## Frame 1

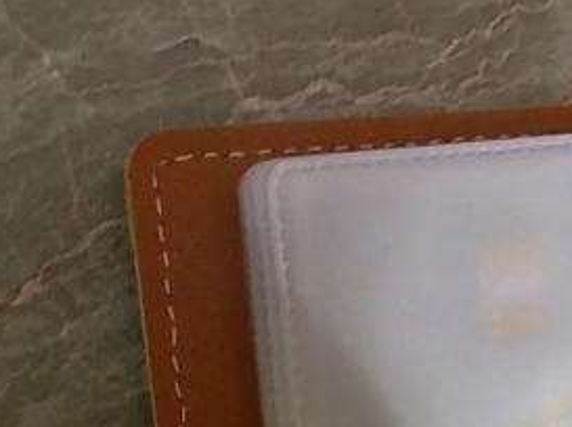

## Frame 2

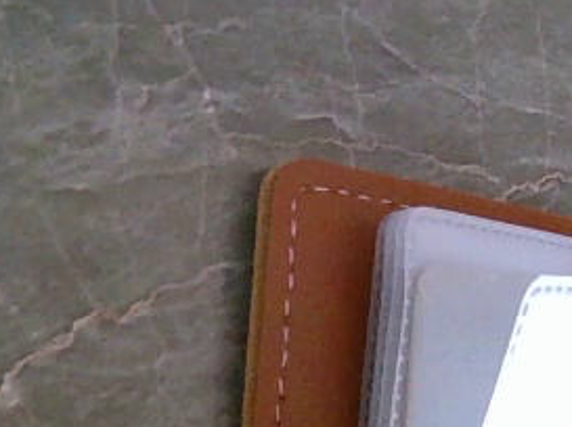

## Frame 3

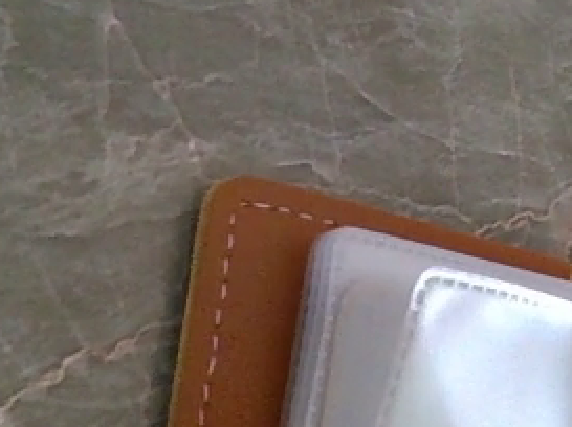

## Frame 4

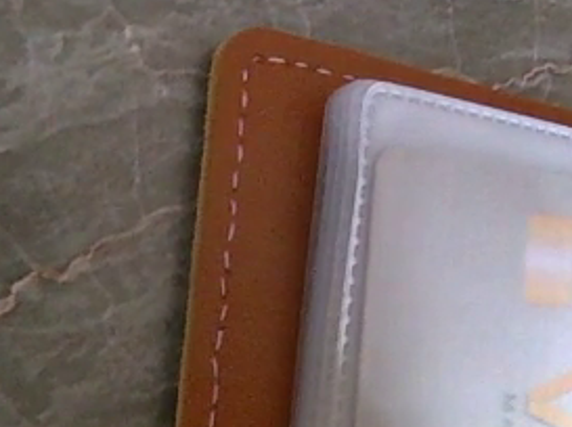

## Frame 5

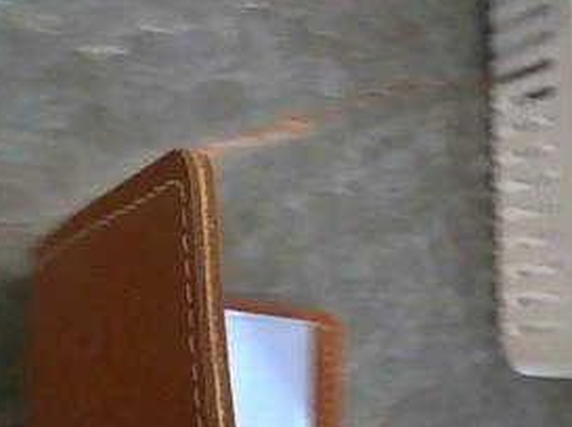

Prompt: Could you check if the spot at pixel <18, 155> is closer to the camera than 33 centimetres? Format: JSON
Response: {"result": true}

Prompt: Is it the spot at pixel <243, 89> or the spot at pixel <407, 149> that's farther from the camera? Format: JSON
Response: {"result": "spot at pixel <407, 149>"}

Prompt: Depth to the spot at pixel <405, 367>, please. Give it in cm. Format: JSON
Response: {"result_cm": 23.8}

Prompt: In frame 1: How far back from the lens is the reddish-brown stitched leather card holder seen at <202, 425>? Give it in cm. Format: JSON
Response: {"result_cm": 9.6}

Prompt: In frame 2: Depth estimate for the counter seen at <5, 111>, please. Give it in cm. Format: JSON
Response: {"result_cm": 8.6}

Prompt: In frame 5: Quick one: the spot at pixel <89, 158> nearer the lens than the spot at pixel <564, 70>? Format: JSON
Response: {"result": true}

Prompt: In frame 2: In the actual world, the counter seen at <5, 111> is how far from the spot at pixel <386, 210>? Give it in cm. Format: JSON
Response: {"result_cm": 4.5}

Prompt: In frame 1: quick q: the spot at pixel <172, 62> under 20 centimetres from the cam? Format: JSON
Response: {"result": true}

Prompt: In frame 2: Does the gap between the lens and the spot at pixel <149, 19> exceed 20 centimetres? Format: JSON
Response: {"result": false}

